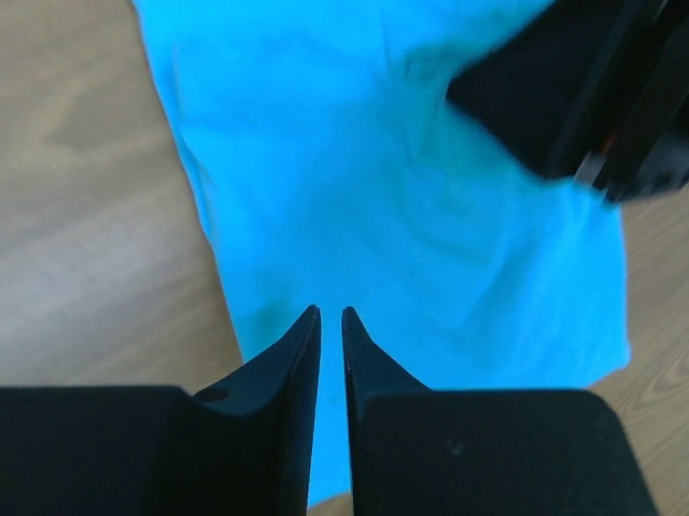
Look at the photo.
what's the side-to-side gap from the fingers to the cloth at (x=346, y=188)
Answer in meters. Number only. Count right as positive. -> 0.006
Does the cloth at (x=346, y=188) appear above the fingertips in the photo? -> yes
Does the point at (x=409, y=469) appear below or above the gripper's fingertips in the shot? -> below
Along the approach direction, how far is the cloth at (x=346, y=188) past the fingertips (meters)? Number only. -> 0.069
